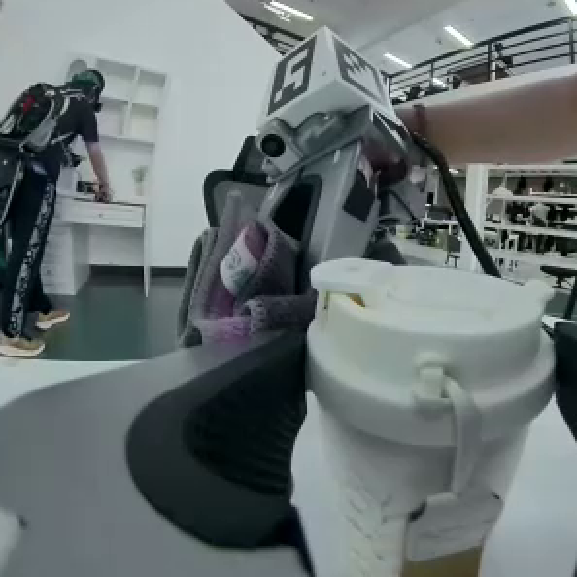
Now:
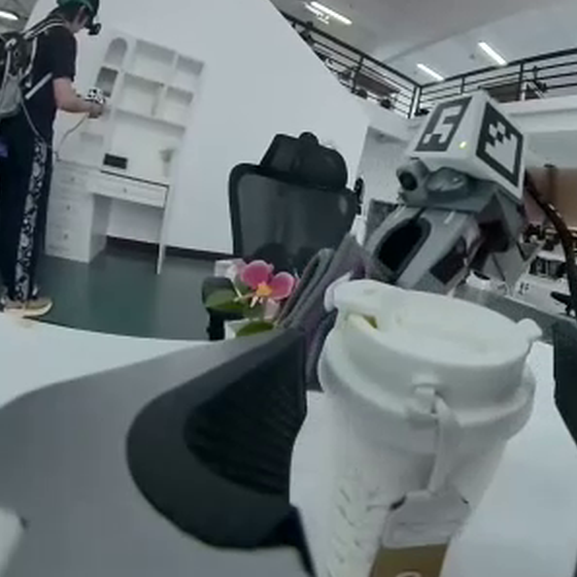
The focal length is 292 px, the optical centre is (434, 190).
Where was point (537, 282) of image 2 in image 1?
[524, 258]
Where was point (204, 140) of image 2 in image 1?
[175, 154]
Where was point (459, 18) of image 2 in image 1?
[421, 3]
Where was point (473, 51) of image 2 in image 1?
[439, 35]
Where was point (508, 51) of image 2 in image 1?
[474, 32]
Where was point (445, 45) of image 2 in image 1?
[410, 32]
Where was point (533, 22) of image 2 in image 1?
[496, 1]
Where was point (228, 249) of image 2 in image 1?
hidden
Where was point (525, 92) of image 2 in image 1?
[495, 71]
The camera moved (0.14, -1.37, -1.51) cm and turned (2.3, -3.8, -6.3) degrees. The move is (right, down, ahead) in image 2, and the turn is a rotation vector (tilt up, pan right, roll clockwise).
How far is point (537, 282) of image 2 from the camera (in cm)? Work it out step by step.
Match in image 1: (524, 258)
Lens distortion: too large to triangulate
Estimated depth ≈ 409.9 cm
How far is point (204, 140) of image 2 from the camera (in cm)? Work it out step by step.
Match in image 1: (175, 154)
Lens distortion: too large to triangulate
Estimated depth ≈ 234.0 cm
